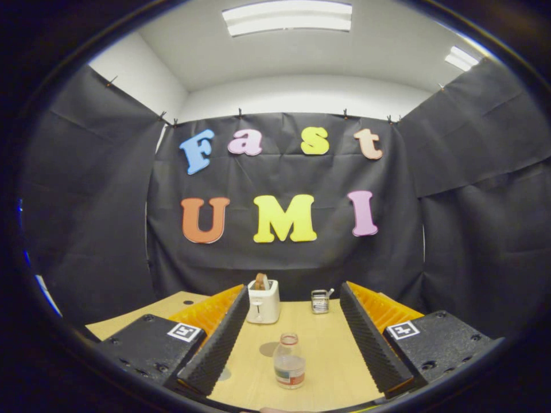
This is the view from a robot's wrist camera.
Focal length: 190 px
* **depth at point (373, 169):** 109 cm
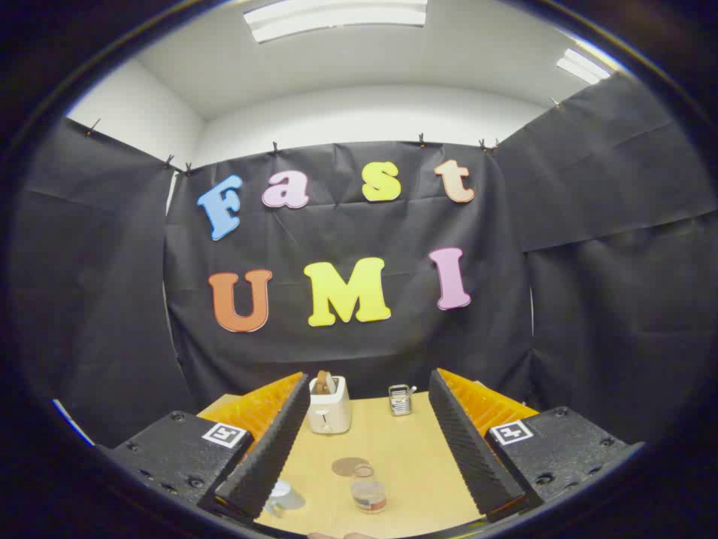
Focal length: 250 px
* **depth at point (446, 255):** 105 cm
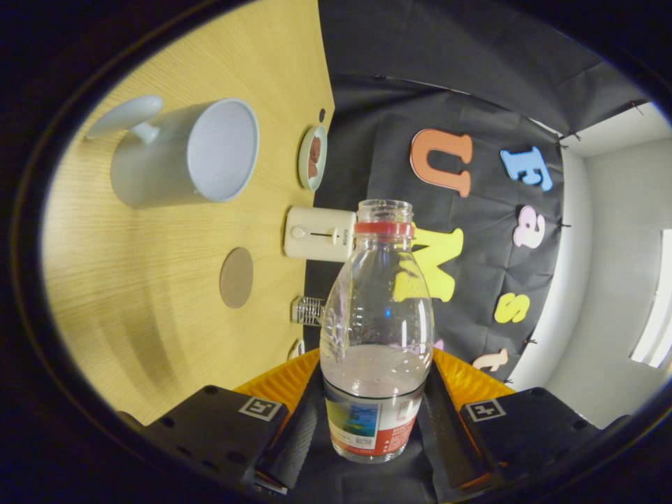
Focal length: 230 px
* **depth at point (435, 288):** 90 cm
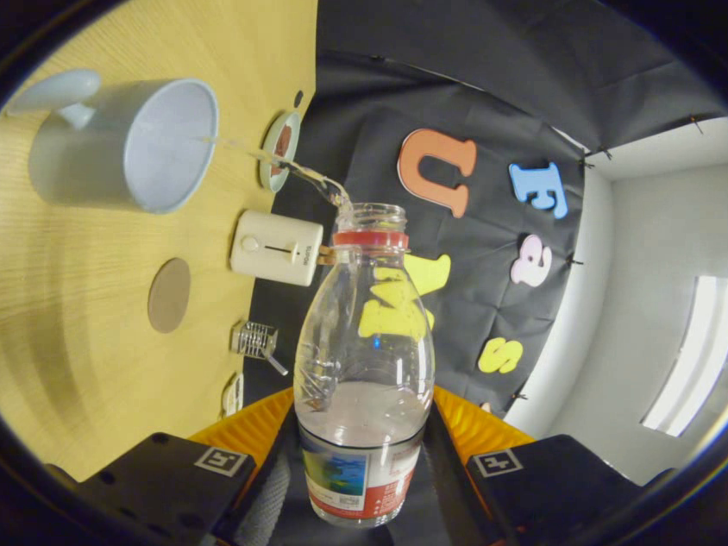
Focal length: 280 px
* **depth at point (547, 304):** 117 cm
